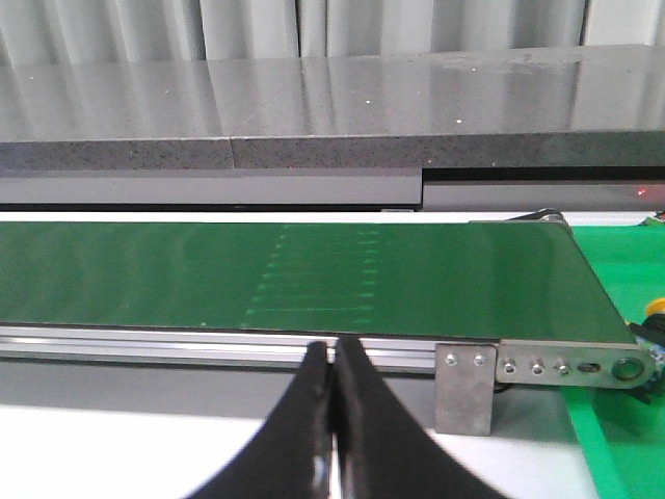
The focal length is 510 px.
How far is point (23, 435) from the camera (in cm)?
35.0
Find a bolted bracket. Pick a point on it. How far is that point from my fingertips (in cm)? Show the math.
Where the fingertips would meet: pixel (339, 376), depth ≈ 11.7 cm
Bolted bracket: pixel (464, 366), depth ≈ 29.7 cm
Ahead = object depth − fingertip depth = 29.7 − 11.7 = 18.0 cm
Right of the fingertips ≈ 7.4 cm
Down from the fingertips ≈ 4.3 cm
Straight-line distance = √(ahead² + right² + down²) = √(18.0² + 7.4² + 4.3²) = 19.9 cm
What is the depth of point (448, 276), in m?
0.355
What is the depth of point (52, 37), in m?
1.277
